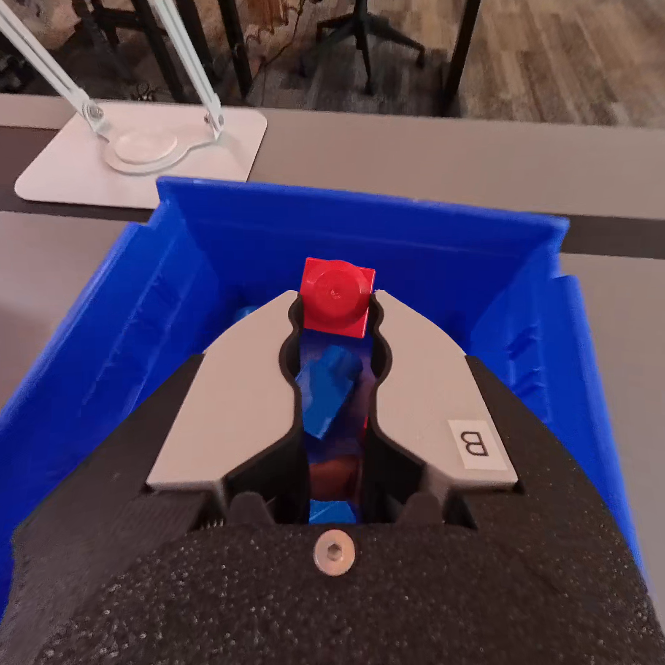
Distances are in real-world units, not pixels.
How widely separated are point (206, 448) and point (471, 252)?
6.59 inches

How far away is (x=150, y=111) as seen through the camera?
1.272 ft

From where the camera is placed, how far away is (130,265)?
0.546ft

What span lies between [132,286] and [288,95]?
6.270 ft

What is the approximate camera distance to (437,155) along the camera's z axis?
0.343 meters

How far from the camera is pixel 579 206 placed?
0.301 m

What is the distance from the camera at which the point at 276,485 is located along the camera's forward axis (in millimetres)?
74

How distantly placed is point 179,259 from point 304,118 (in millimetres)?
278

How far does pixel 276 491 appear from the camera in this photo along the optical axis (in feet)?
0.248

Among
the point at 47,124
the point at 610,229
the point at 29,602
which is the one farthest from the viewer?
the point at 47,124

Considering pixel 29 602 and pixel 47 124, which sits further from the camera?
pixel 47 124

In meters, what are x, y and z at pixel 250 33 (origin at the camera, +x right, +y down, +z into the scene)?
(-0.492, -1.826, 2.000)

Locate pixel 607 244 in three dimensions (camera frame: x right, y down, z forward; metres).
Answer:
(0.234, -0.075, 0.279)

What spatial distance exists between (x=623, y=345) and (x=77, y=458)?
0.331m

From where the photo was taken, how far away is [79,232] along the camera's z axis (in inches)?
12.09

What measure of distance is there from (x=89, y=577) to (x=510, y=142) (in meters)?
0.440

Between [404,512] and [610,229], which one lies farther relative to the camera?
[610,229]

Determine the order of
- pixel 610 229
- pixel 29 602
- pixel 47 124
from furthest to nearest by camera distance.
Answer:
pixel 47 124
pixel 610 229
pixel 29 602

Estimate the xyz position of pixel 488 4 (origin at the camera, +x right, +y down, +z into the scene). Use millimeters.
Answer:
(1023, -2148, 2096)

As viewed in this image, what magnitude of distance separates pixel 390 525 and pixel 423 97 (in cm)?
202.7

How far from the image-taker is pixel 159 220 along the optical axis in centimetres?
18.3

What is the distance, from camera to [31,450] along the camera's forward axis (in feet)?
0.439
